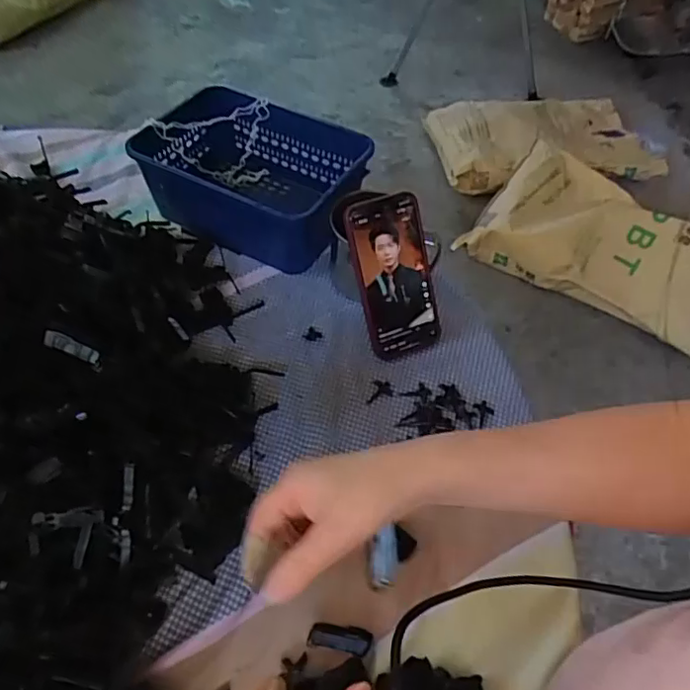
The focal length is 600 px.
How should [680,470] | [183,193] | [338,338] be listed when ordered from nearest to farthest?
1. [680,470]
2. [338,338]
3. [183,193]

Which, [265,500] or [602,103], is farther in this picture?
[602,103]

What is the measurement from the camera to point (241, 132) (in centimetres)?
81.4

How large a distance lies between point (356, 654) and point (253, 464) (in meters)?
0.186

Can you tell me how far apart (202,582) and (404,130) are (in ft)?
7.649

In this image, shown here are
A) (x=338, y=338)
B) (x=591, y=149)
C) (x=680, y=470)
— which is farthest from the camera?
(x=591, y=149)

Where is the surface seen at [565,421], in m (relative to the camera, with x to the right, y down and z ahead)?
(0.134, 0.046, 0.364)

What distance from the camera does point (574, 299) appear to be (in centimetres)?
179.8

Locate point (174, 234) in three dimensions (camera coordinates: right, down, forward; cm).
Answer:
(-21.3, -13.8, 75.3)

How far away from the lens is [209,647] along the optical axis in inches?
18.13

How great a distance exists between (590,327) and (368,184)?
3.171 feet

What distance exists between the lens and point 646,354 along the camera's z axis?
1.682m

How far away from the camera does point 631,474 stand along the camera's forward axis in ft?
1.143

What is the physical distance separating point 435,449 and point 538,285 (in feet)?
5.220

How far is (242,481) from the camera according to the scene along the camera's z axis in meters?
0.537

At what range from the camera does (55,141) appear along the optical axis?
2.842 feet

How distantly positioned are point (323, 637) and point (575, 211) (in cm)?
165.7

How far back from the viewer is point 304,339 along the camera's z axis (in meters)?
0.649

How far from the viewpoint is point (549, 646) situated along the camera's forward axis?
0.466 m

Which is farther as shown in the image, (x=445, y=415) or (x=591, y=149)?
(x=591, y=149)

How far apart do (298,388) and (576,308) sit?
1.389 metres

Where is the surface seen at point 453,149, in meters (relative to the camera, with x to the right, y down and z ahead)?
(0.388, -0.700, 2.158)

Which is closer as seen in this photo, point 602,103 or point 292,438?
point 292,438
